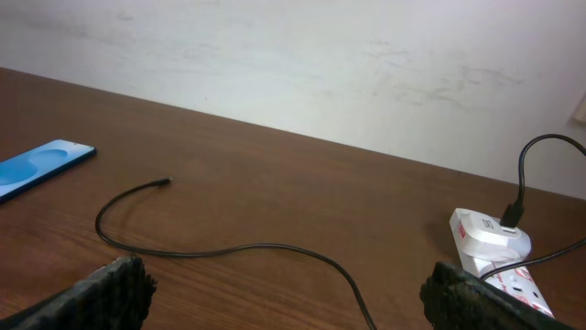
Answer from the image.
side-to-side offset of the white adapter @ (493, 246) from fingertips
Reply in plain English. The arm's lateral step to align the jaws with the white adapter @ (493, 246) is 22.0 cm right.
What is the depth gap between the gripper fingertips and the white adapter @ (493, 246), along the approach direction only? Reply in plain English. Looking down the gripper's axis, the fingertips are behind the white adapter @ (493, 246) by 18.5 cm.
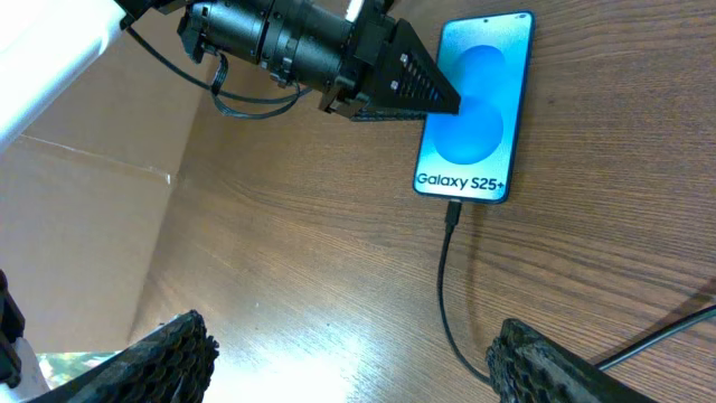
side-to-side offset of the phone @ (465, 155) from fingertips
Reply in plain English. The arm's lateral step to align the jaws with the phone @ (465, 155) is 9.0 cm right.
What is the depth gap between the gripper fingertips and the phone @ (465, 155), along the approach direction only? Reply in plain English. Looking down the gripper's axis, the fingertips are behind the phone @ (465, 155) by 21.8 cm.
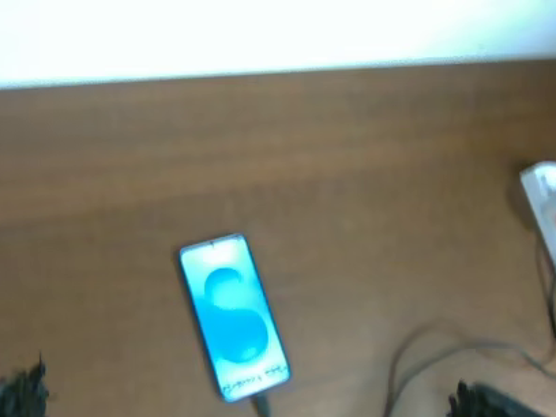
side-to-side offset of the phone @ (232, 308) from fingertips
Reply in plain English. The arm's lateral step to align the jaws with the phone @ (232, 308) is 2.7 cm left.
What is the depth gap between the gripper fingertips and the phone @ (232, 308), along the approach direction only? Reply in plain English. Looking down the gripper's axis, the fingertips are behind the phone @ (232, 308) by 30.8 cm.
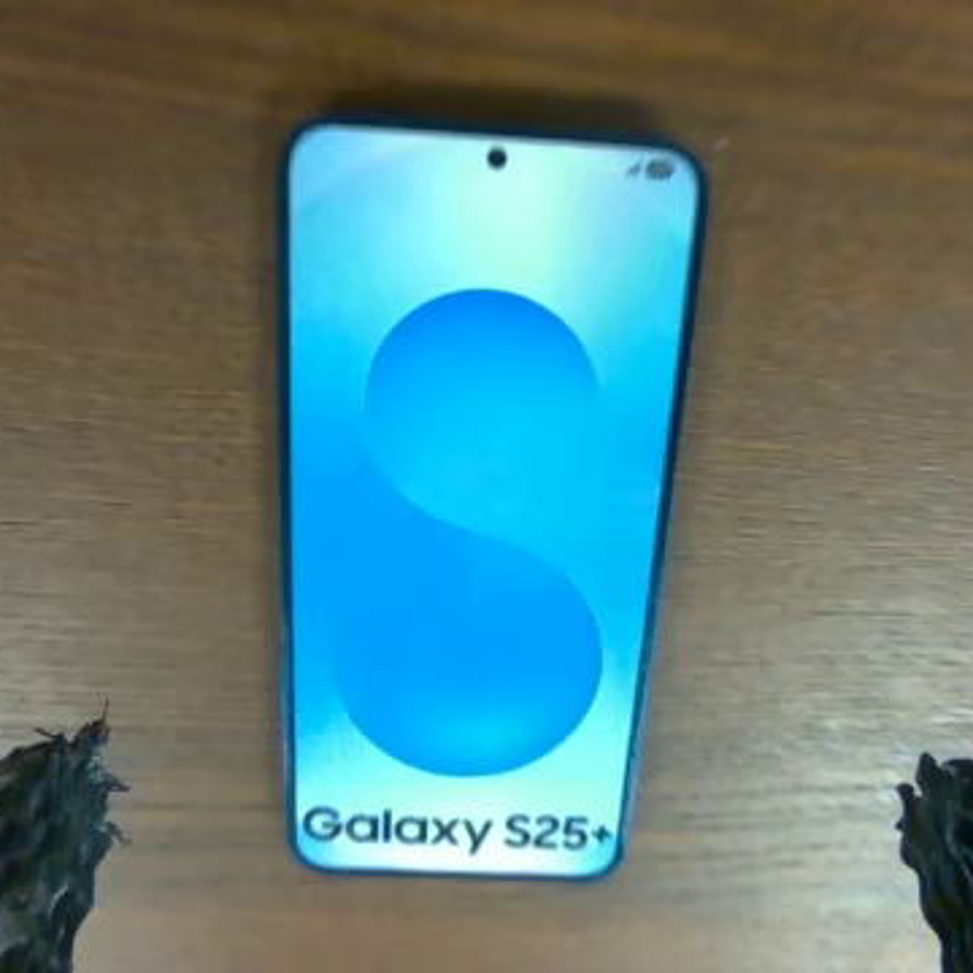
side-to-side offset of the phone @ (495, 247) from fingertips
Reply in plain English. The arm's lateral step to align the jaws with the phone @ (495, 247) is 0.5 cm left.
What is the depth gap between the gripper fingertips and the phone @ (495, 247), along the approach direction only? Reply in plain English. Looking down the gripper's axis, the fingertips are behind the phone @ (495, 247) by 9.1 cm.
